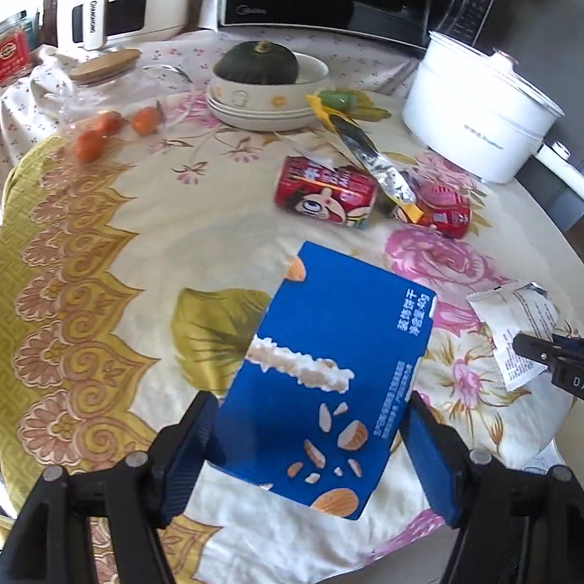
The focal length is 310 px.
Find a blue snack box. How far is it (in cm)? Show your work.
Pixel: (326, 373)
Edges: (249, 349), (403, 411)
Size in the image = √((403 − 249)² + (411 − 349)²) = 166 px
Real size ≈ 5.6 cm
Distance from the camera = focal length × real size ÷ size in the image = 310 × 5.6 ÷ 166 = 10.5 cm
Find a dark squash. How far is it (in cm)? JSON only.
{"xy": [255, 66], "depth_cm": 26.1}
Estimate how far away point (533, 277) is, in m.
0.308
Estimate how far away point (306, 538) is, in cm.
16.1
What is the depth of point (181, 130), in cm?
31.8
